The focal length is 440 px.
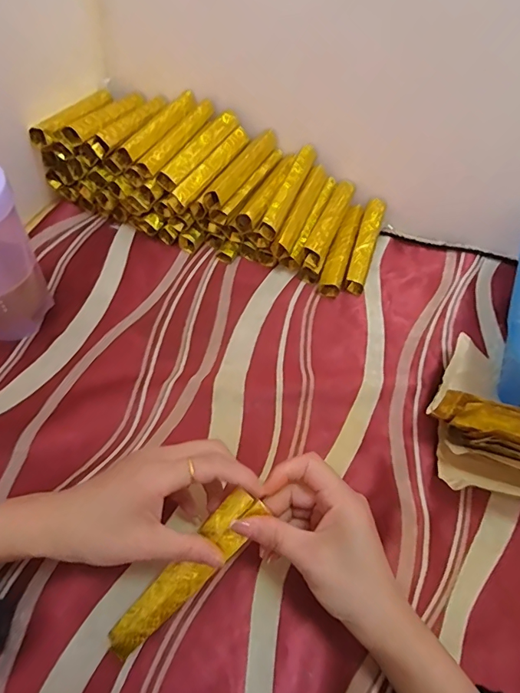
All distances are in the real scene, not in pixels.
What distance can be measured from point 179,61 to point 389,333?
437mm

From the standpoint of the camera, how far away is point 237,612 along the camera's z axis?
31.1cm

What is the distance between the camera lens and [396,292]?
0.499 meters

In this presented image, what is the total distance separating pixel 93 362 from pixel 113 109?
0.995 ft

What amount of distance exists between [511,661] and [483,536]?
8.0 cm

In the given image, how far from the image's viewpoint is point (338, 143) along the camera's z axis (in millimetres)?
649

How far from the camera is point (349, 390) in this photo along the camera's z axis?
1.362 feet

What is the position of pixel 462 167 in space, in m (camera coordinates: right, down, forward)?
(0.300, -0.266, 0.654)

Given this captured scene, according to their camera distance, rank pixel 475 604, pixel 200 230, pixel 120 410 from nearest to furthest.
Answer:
1. pixel 475 604
2. pixel 120 410
3. pixel 200 230

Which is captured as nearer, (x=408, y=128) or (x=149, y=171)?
(x=149, y=171)

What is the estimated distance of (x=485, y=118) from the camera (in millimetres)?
620

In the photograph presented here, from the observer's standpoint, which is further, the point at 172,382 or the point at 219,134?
the point at 219,134

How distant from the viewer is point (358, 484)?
36.7 centimetres

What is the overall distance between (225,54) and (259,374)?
0.432 metres

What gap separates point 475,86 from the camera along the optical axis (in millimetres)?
602

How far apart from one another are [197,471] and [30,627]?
0.163 metres

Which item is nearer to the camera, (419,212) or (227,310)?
(227,310)

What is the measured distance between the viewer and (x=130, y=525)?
0.262m

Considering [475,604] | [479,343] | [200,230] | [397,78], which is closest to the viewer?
[475,604]

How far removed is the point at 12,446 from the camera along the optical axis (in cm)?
36.4

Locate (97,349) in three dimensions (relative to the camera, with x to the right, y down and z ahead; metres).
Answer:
(-0.158, 0.003, 0.429)

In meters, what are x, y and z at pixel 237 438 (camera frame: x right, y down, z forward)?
(-0.020, 0.080, 0.383)

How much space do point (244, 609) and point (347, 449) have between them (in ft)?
0.490
